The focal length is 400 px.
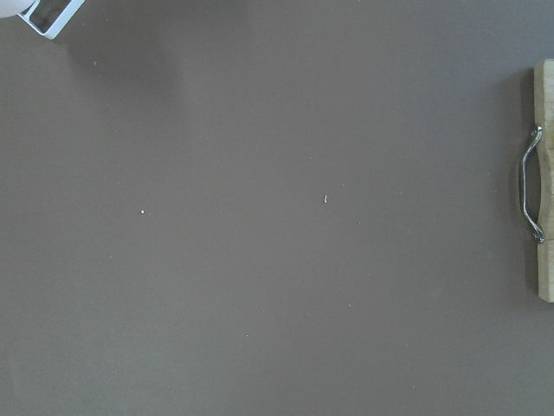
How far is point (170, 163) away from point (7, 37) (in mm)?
200

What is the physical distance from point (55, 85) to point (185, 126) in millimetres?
134

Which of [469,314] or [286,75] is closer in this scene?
[286,75]

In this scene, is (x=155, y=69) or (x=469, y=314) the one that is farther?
(x=469, y=314)

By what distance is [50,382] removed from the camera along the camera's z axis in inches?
17.02

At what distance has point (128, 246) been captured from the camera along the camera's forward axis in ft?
1.361

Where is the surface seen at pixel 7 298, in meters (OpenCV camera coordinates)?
(-0.284, 0.093, 0.422)

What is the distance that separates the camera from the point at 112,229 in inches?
16.25

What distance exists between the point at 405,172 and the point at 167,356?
31.3cm

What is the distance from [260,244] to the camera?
0.414 meters

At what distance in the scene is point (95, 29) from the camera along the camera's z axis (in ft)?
1.281

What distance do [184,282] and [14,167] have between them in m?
0.207

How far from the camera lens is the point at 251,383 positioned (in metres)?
0.431

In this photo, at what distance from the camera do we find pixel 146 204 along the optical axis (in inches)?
16.14

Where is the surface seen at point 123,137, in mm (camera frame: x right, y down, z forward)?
(-154, -73, 402)

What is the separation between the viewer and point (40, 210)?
0.411 metres

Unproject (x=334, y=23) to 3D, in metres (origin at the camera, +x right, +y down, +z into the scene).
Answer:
(0.055, -0.180, 0.390)

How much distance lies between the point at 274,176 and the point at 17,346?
1.079 feet

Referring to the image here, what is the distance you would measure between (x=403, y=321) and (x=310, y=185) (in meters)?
0.174

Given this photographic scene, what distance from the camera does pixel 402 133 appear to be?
15.79 inches
